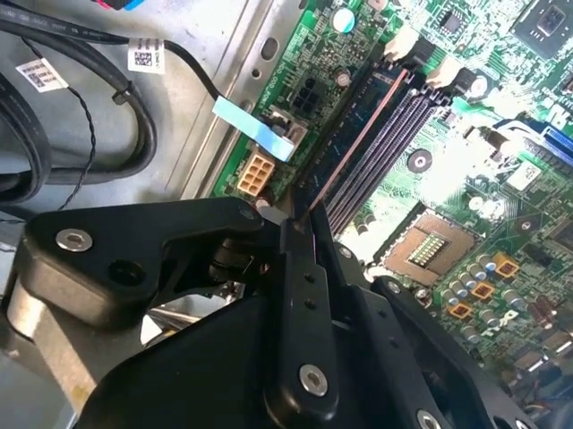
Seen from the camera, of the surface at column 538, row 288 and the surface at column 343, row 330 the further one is the surface at column 538, row 288.
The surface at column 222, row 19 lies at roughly 0.148 m from the camera.
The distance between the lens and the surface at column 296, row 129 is 0.150 m.
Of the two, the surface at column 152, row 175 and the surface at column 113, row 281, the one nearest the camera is the surface at column 113, row 281.
